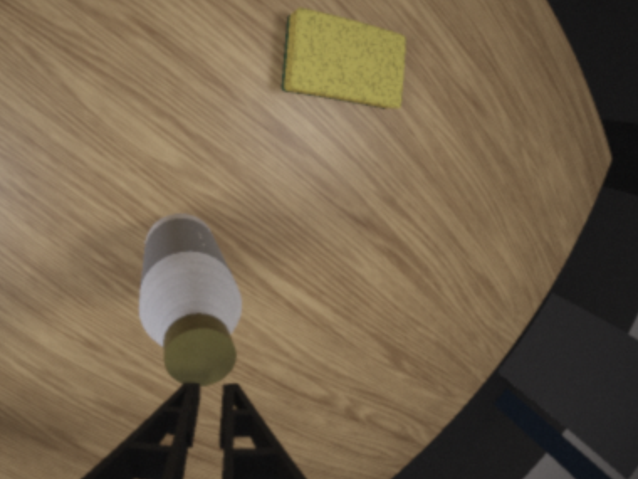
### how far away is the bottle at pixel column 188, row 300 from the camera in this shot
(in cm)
Around 15.5 cm.

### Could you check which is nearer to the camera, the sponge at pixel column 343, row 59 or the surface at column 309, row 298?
It looks like the sponge at pixel column 343, row 59 is nearer.

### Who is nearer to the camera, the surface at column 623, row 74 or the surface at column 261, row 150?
Should be the surface at column 261, row 150.

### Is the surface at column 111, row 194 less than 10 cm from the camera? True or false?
false

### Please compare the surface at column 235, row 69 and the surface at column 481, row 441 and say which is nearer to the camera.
That's the surface at column 235, row 69.

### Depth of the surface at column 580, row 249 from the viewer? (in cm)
Roughly 193.8 cm.

